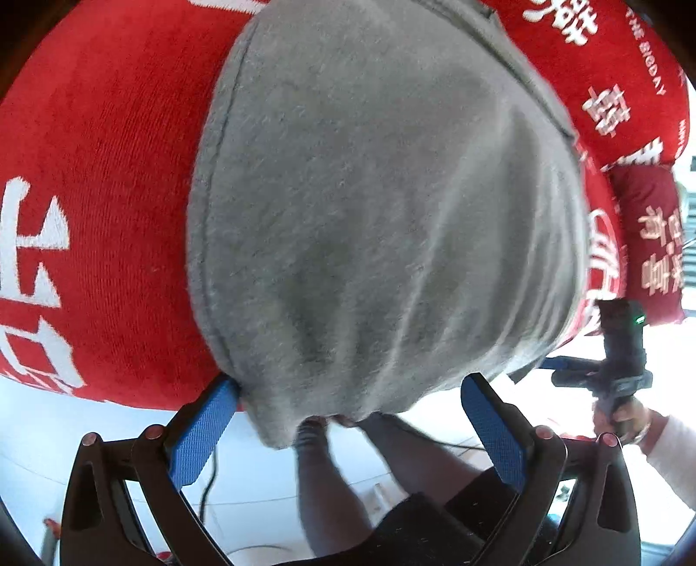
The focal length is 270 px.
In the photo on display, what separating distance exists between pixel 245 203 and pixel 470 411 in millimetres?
120

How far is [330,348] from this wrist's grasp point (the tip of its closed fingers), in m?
0.024

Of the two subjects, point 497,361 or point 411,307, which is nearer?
point 411,307

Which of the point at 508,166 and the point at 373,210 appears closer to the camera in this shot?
the point at 373,210

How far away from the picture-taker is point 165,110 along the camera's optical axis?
6.7 cm

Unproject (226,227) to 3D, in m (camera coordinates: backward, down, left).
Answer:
(-0.083, -0.024, 0.042)

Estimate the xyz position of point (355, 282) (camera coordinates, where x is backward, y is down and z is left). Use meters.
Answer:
(-0.105, -0.006, -0.001)

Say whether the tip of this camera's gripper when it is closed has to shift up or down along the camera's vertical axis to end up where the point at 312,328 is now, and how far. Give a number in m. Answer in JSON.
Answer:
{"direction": "up", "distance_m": 0.023}

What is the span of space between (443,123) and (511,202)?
68mm

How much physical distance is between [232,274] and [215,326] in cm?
2.1

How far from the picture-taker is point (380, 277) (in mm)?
107

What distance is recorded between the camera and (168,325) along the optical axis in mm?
94

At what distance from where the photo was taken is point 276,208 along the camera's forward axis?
0.287 feet

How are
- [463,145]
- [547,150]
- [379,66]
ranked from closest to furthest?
[379,66]
[463,145]
[547,150]

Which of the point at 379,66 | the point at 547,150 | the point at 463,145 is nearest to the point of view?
the point at 379,66

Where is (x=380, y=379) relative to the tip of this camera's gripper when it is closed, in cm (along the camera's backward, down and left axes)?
(-0.6, 0.6, -1.5)

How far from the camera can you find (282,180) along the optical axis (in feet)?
0.283

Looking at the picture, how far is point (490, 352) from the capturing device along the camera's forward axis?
0.559 feet

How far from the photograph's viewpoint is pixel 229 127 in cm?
7.4

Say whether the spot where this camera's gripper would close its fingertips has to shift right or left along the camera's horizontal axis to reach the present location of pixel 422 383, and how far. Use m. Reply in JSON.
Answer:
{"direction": "right", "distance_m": 0.044}

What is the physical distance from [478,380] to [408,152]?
0.333 feet

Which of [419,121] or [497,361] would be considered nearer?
[419,121]

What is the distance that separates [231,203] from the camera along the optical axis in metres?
0.081

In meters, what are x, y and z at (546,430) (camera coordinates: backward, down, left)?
(-0.067, 0.045, -0.067)

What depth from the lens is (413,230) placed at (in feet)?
0.351

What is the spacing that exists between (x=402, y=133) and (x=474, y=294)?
9.3 centimetres

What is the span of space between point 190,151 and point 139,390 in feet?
0.372
